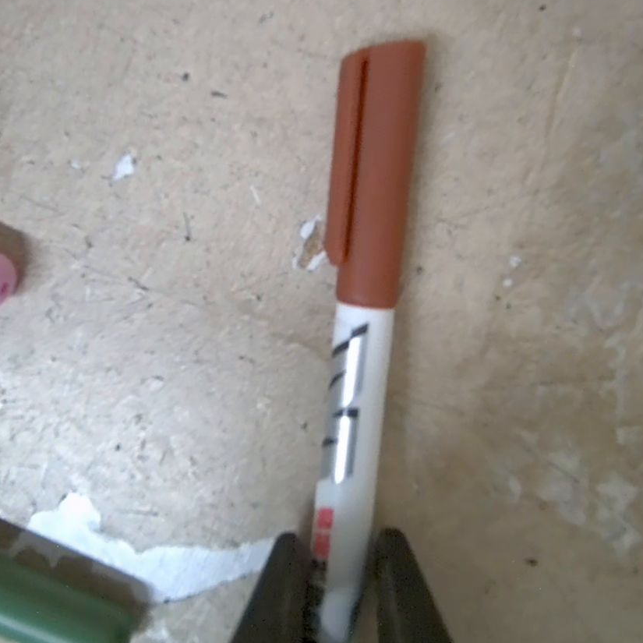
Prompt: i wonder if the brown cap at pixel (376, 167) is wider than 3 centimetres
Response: No.

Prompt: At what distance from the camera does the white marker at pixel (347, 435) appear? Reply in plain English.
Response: 8.8 centimetres or so.

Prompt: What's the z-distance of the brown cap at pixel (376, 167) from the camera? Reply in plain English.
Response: It's about 8.7 centimetres away.

